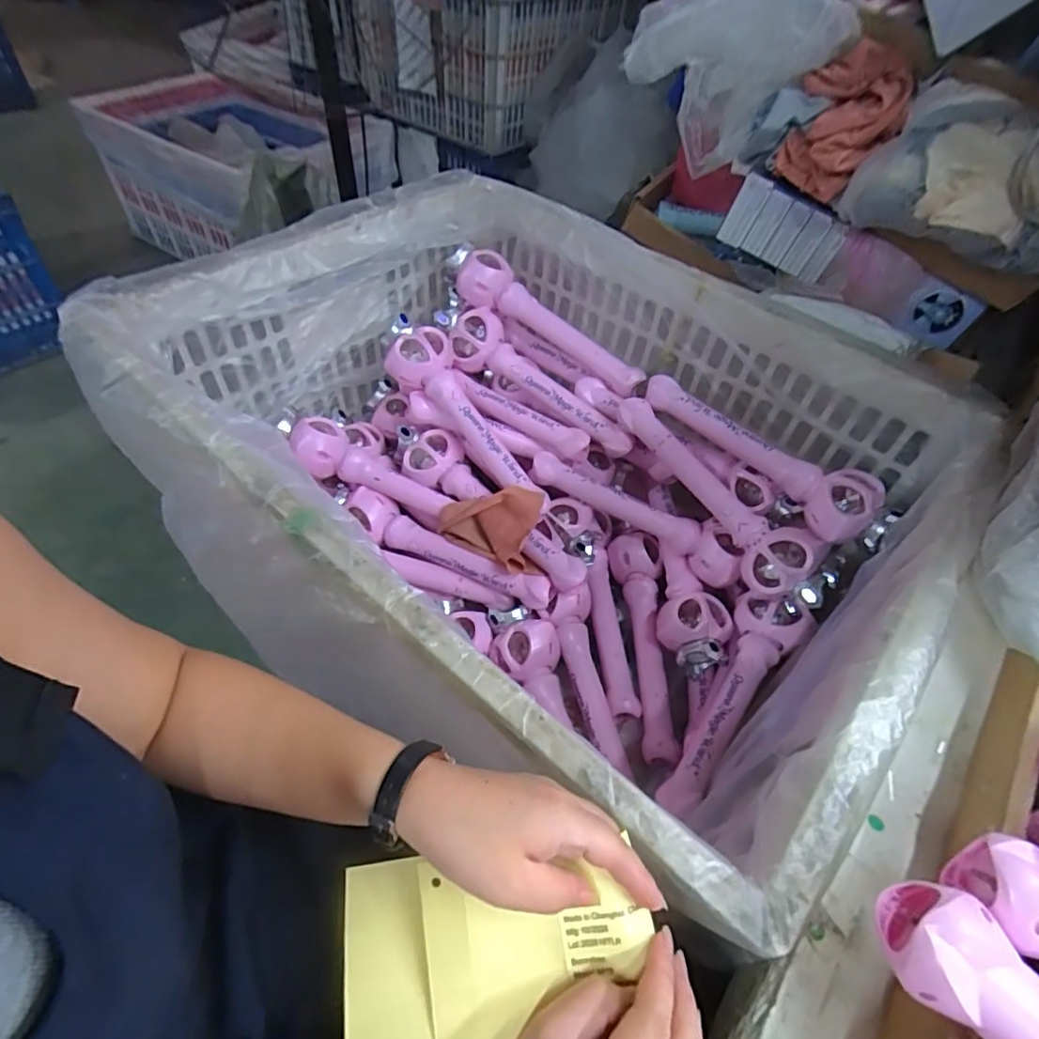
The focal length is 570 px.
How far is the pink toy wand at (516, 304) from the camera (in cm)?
90.2
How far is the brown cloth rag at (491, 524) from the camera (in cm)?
80.6
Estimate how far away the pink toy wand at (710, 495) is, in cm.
79.0
